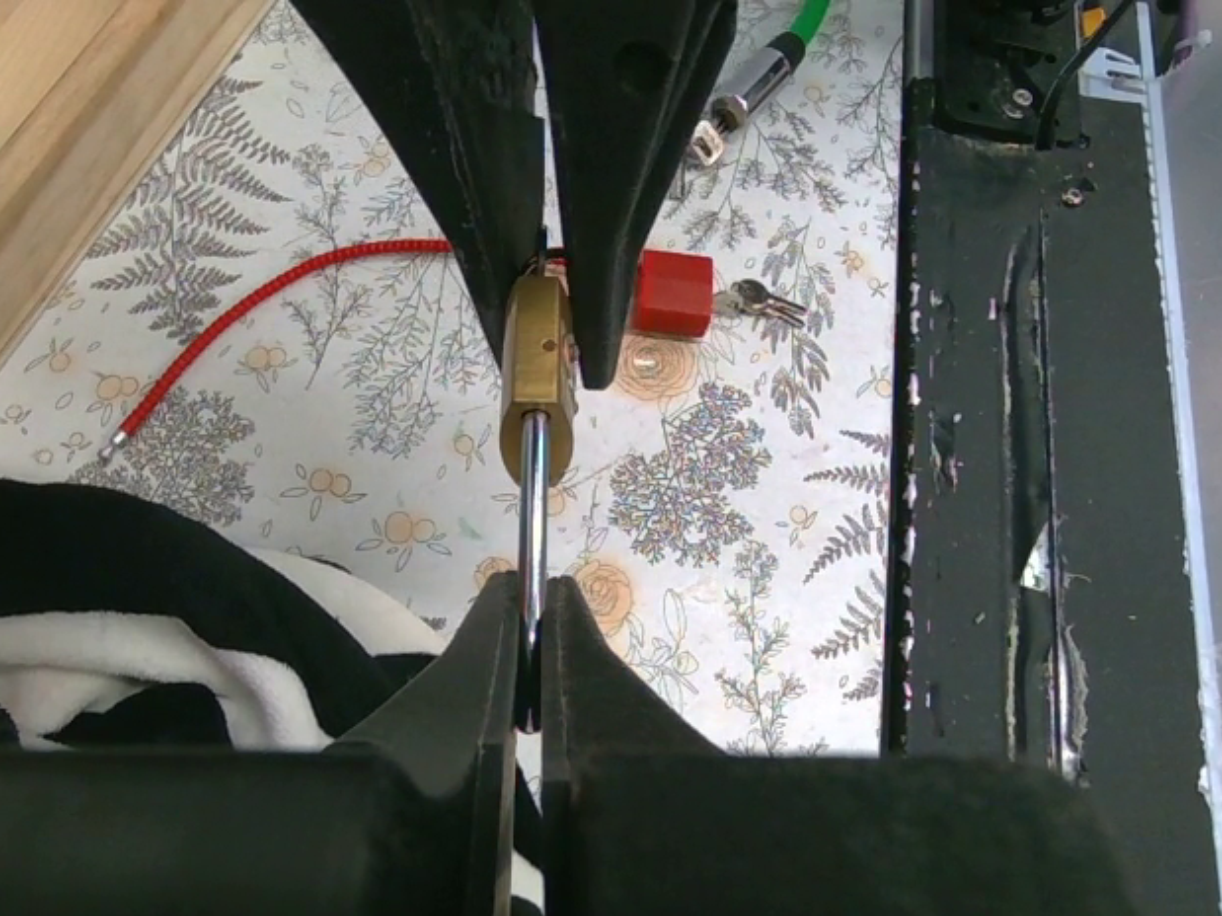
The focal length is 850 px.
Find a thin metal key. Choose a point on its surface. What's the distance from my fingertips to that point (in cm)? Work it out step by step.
Where the fingertips would meet: pixel (534, 590), depth: about 14.9 cm
Thin metal key: pixel (761, 305), depth: about 37.4 cm
Forward = object depth - fingertip depth = 37.4 - 14.9 = 22.5 cm
Right of the fingertips: about 9.6 cm
Down from the fingertips: about -9.7 cm
Distance = sqrt(forward^2 + right^2 + down^2) = sqrt(22.5^2 + 9.6^2 + (-9.7)^2) = 26.3 cm
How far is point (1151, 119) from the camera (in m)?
0.424
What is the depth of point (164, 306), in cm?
35.5
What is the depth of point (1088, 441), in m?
0.364
